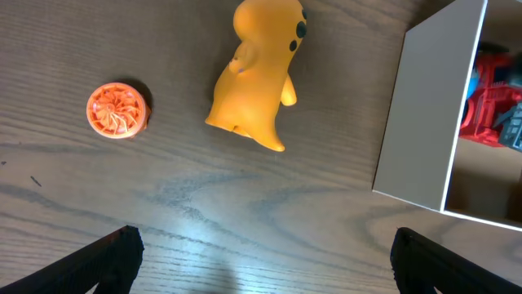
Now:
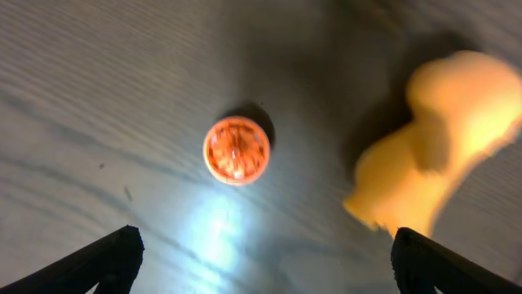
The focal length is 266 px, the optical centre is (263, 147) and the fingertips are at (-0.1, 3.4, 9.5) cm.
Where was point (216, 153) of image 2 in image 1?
[99, 115]
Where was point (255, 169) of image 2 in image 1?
[135, 119]
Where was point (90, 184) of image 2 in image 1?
out of view
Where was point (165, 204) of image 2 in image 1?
[73, 181]
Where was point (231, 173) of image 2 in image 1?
[115, 128]
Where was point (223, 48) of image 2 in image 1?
[89, 37]
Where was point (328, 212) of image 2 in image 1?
[213, 145]
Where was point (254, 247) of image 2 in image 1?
[164, 194]
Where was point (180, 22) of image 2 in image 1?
[45, 25]
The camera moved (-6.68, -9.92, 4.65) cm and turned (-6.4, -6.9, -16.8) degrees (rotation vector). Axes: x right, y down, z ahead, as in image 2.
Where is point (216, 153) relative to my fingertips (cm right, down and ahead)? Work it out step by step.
Match in image 1: (99, 115)
Lens distortion: small
Corrected for the turn = (99, 115) rotated by (6.4, 6.9, 16.8) degrees = (156, 47)
Disparity in y = 47 - 153 = -106 px
Pixels from centre = 47 - 147 = -100 px
Depth = (focal length * move down - pixels from centre * move ahead) / disparity = (266 * (-9.92) - (-100) * 4.65) / (-106) = (-2638.72 - (-465)) / (-106) = -2173.72 / (-106) = 20.5 cm
Right of the camera = (x - centre x) * depth / focal length = (216 - 263) * 20.5 / 266 = -3.6 cm
Down from the camera = (y - centre y) * depth / focal length = (153 - 147) * 20.5 / 266 = 0.5 cm
Offset = (right, down, depth) - fingertips = (-3.6, 0.5, 20.5) - (-0.1, 3.4, 9.5) = (-3.5, -2.9, 11.0) cm
If I closed now, would that point be between the fingertips? no
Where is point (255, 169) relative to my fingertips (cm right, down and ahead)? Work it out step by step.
Match in image 1: (135, 119)
Lens distortion: small
Corrected for the turn = (135, 119) rotated by (6.4, 6.9, 16.8) degrees = (187, 60)
Disparity in y = 60 - 169 = -109 px
Pixels from centre = 60 - 147 = -87 px
Depth = (focal length * move down - pixels from centre * move ahead) / disparity = (266 * (-9.92) - (-87) * 4.65) / (-109) = (-2638.72 - (-404.55)) / (-109) = -2234.17 / (-109) = 20.5 cm
Right of the camera = (x - centre x) * depth / focal length = (255 - 263) * 20.5 / 266 = -0.6 cm
Down from the camera = (y - centre y) * depth / focal length = (169 - 147) * 20.5 / 266 = 1.7 cm
Offset = (right, down, depth) - fingertips = (-0.6, 1.7, 20.5) - (-0.1, 3.4, 9.5) = (-0.5, -1.7, 11.0) cm
If I closed now, would that point be between the fingertips? no
